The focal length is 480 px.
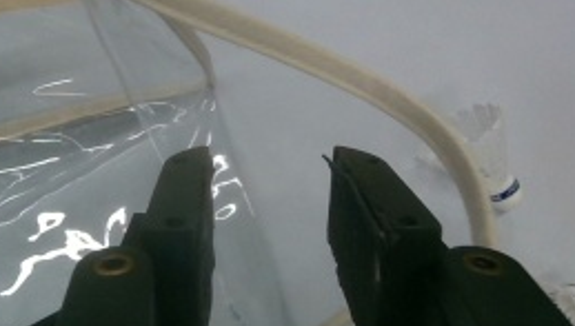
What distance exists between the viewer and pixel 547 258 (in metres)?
0.406

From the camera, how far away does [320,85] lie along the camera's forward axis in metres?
0.379

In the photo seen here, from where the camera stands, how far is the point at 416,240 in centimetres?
8.0

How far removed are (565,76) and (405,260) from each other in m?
0.471

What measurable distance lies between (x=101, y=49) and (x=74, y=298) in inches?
11.69

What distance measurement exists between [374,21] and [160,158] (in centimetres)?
22.0

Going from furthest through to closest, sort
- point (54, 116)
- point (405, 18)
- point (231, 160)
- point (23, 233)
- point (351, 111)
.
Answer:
point (405, 18) → point (351, 111) → point (231, 160) → point (54, 116) → point (23, 233)

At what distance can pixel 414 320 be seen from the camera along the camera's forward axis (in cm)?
8.3

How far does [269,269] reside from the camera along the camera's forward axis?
1.052 ft

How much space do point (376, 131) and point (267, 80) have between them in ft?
0.307

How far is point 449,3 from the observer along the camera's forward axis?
45.5 centimetres

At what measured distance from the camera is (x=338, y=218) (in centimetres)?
10.4

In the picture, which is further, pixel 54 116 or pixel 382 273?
pixel 54 116

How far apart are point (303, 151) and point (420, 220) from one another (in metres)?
0.275

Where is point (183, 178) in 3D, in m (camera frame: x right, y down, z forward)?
(-0.020, 0.003, 0.092)

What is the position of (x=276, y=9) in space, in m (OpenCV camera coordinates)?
(-0.010, -0.122, 0.385)

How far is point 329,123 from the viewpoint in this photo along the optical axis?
0.372 m

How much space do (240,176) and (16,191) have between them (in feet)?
0.475

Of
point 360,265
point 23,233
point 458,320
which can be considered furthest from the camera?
point 23,233

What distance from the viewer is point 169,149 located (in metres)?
0.319

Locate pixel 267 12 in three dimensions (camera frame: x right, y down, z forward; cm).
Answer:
(-1.7, -12.0, 38.1)

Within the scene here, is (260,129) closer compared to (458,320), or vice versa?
(458,320)

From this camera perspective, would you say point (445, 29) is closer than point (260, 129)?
No
